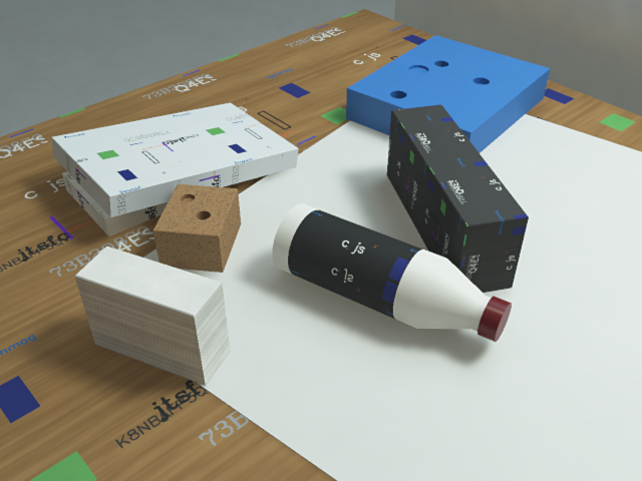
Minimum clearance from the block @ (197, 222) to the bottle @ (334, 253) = 1.7 inches
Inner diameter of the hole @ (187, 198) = 0.5 inches
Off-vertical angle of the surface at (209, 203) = 90 deg
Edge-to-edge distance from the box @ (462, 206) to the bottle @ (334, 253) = 0.2 inches
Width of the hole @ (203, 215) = 0.5 inches
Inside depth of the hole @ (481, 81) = 0.3 inches
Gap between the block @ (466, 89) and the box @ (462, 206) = 1.1 inches
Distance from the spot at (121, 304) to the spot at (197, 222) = 4.6 inches
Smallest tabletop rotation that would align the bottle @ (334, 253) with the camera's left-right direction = 33 deg
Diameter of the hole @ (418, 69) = 0.9 inches
